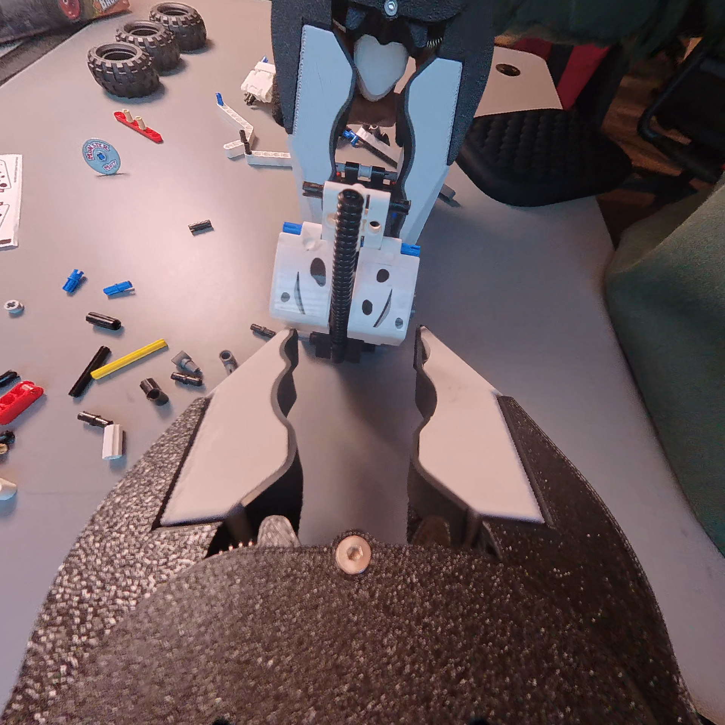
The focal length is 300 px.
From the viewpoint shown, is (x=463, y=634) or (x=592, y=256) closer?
(x=463, y=634)

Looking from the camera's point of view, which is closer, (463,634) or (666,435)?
(463,634)

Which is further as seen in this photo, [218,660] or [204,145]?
[204,145]

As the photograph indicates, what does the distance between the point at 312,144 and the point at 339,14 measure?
0.06 metres

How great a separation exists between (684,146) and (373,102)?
1.70 metres

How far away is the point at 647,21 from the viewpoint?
23.3 centimetres

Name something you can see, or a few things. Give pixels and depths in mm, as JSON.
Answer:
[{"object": "table", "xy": [510, 274], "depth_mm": 244}]

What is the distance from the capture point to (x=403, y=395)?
0.614 feet

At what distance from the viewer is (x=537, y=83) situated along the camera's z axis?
0.42 meters

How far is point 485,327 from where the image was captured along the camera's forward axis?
0.715ft

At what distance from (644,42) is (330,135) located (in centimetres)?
30.6

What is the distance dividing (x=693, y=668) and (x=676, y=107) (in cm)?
175.0

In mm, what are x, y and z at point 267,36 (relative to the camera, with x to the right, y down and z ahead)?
(-123, -420, 391)

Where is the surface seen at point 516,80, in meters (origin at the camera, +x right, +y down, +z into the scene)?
(0.210, -0.384, 0.414)

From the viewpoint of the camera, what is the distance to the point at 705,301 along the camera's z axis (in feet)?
0.59

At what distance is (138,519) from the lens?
61 millimetres

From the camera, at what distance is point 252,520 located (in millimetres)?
64

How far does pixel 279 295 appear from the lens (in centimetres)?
12.3
